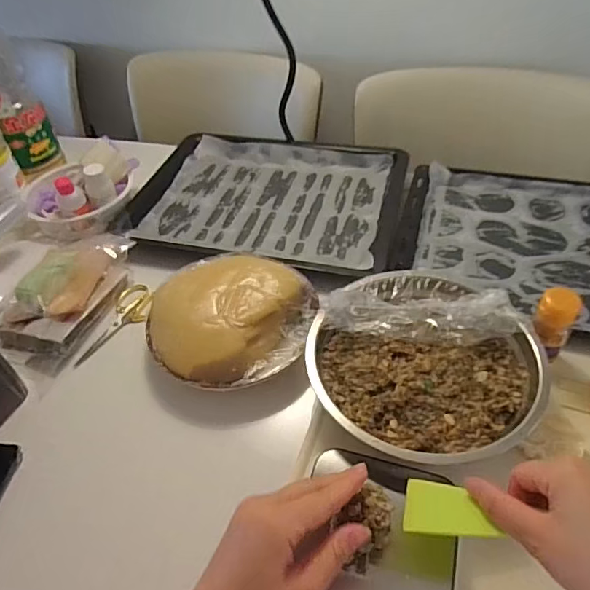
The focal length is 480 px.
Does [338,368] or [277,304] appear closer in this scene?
[338,368]

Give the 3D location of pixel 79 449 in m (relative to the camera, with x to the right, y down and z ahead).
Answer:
(-0.222, 0.160, 0.497)

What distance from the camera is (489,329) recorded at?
1.513ft

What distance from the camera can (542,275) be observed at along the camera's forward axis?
603 millimetres

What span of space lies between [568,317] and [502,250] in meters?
0.20

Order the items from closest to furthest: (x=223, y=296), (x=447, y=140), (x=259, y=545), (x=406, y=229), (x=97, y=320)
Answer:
(x=259, y=545) < (x=223, y=296) < (x=97, y=320) < (x=406, y=229) < (x=447, y=140)

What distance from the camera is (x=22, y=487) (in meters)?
0.46

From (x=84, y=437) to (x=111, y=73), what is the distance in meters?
0.86

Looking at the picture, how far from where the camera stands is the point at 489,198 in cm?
71.5

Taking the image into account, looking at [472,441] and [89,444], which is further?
[89,444]

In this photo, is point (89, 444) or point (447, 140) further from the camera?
point (447, 140)

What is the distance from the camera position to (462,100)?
0.85 metres

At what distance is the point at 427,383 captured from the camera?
0.44 meters

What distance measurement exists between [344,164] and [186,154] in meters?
0.27

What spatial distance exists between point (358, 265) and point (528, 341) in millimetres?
231

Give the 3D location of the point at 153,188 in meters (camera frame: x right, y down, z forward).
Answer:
(-0.217, -0.164, 0.739)

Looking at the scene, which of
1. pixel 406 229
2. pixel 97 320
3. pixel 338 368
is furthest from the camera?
pixel 406 229

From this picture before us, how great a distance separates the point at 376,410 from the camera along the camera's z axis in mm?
434

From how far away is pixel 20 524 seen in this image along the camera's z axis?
17.46 inches

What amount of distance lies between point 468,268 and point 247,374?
0.32m

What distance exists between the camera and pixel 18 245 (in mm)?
677

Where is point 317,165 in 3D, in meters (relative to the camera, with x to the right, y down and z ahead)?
(0.038, -0.217, 0.807)

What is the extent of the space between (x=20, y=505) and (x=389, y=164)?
65.5 centimetres
